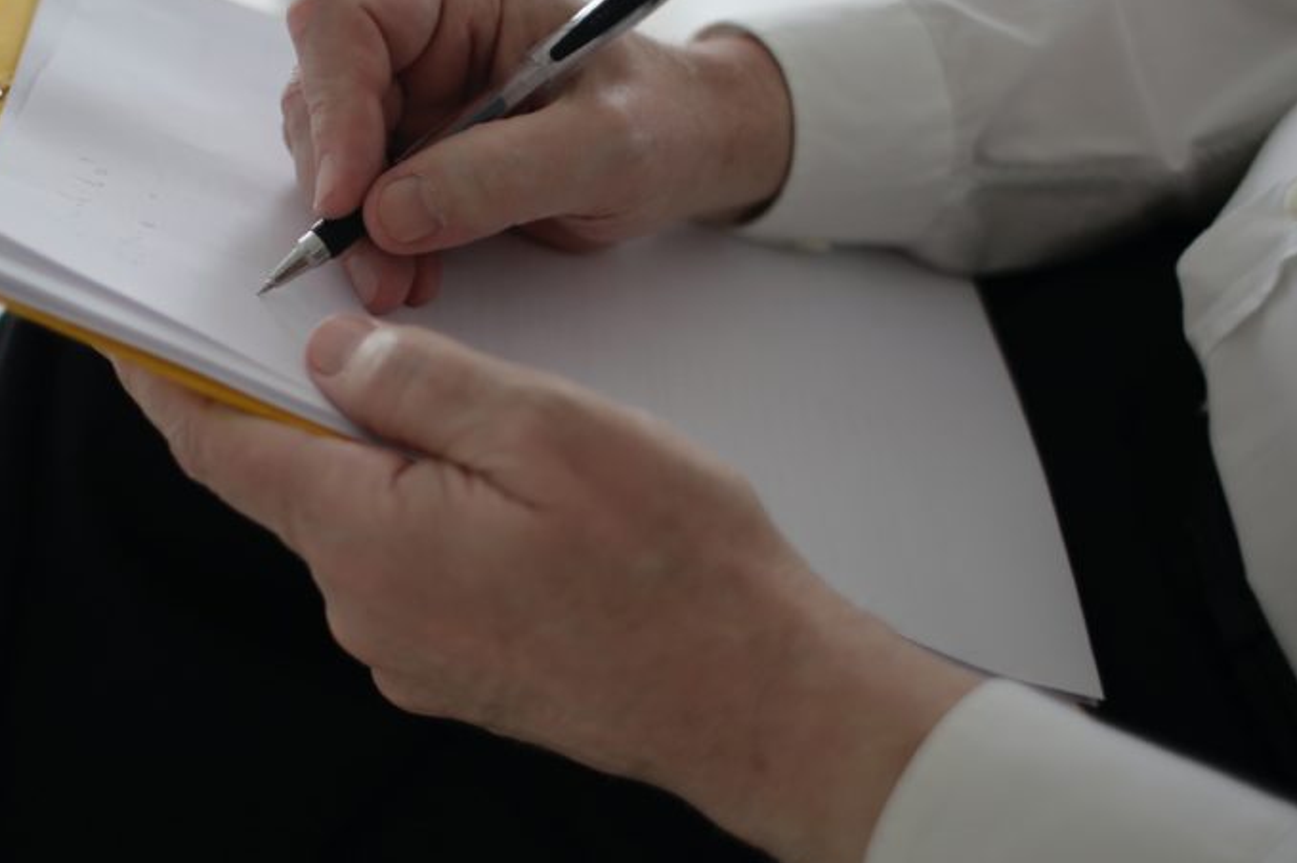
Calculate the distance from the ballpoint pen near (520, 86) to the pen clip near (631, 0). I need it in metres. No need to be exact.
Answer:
About 0.03 m.
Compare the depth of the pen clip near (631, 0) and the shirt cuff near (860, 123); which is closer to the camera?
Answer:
the pen clip
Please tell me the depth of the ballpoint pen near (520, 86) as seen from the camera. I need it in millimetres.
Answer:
470 mm or so.
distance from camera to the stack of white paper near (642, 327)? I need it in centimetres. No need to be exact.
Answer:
About 49 cm.
